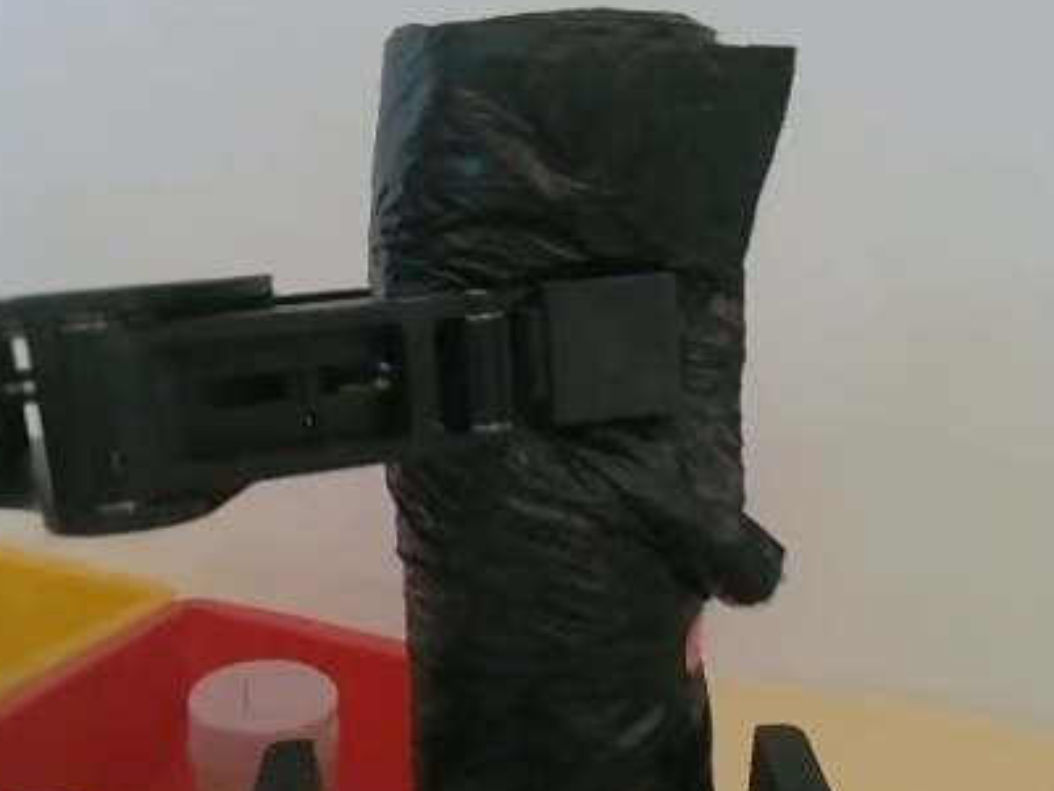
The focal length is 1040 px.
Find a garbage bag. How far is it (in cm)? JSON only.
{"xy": [571, 143], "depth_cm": 12.9}
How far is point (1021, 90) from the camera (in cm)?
36.1
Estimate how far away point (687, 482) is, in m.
0.142
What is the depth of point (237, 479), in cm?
11.6
